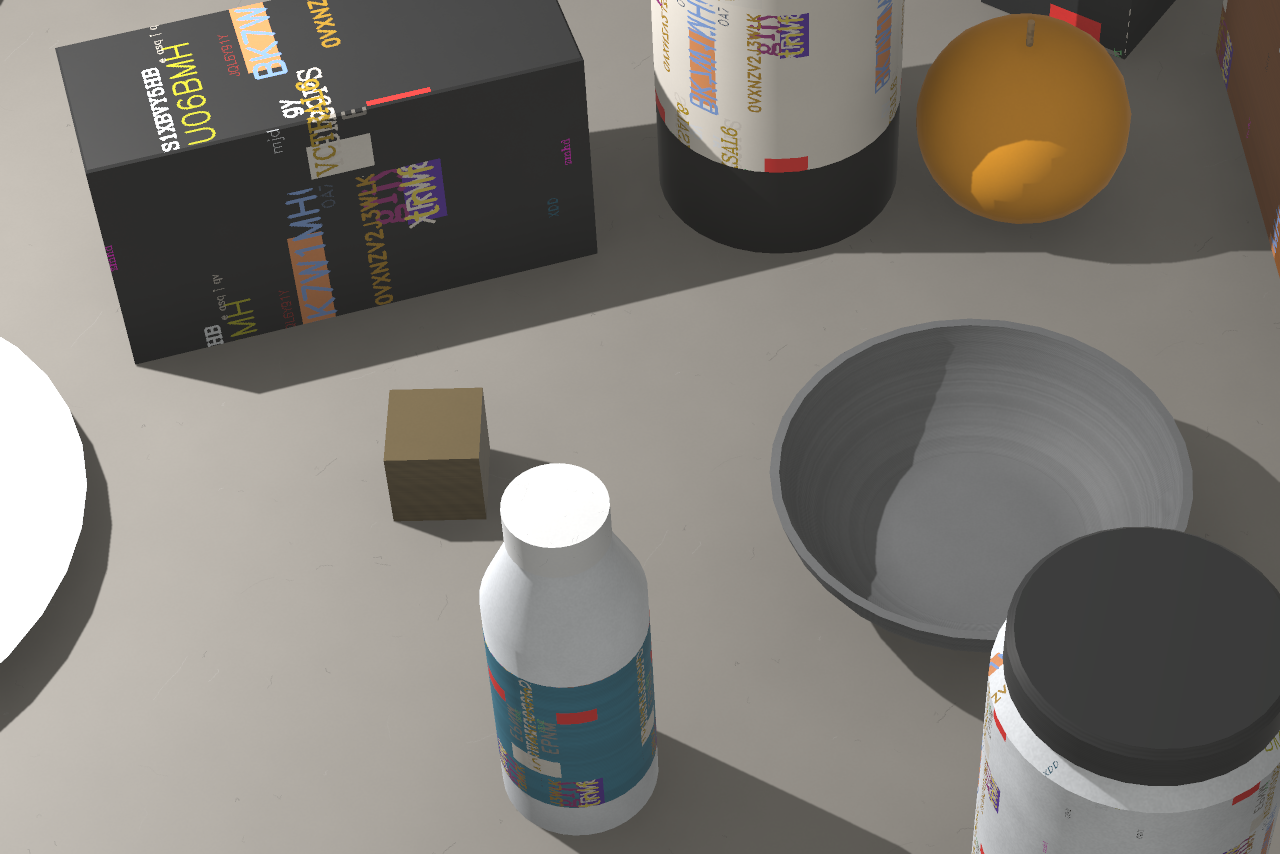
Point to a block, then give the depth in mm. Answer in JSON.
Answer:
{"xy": [437, 454], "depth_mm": 895}

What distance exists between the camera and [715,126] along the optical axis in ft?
3.133

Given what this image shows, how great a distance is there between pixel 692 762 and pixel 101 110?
0.293 m

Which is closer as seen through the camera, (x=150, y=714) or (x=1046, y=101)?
(x=150, y=714)

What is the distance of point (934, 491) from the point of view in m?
0.912

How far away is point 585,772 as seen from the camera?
0.809 m

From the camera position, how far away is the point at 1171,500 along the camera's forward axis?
0.874 m

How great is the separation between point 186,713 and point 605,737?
5.91 inches

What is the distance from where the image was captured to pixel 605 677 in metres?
0.778

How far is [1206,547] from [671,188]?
0.344 m

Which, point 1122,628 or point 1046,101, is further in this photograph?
point 1046,101

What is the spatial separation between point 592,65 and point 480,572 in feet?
0.818

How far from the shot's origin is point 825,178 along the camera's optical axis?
0.969 meters

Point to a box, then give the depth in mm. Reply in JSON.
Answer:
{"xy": [328, 159], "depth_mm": 925}

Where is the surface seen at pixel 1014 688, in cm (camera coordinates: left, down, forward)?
(-9.3, 6.5, 68.8)

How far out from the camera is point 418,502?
91.0 cm

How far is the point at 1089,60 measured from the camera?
958mm

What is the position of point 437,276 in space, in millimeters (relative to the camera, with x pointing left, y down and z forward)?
(72, -53, 980)

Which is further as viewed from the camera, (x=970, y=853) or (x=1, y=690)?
(x=1, y=690)
